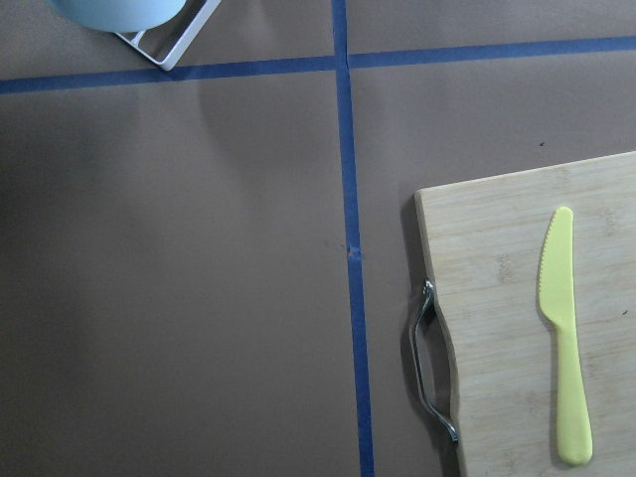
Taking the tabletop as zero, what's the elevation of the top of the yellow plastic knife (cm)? 1.7
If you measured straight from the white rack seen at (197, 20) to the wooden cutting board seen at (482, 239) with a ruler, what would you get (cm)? 24.2
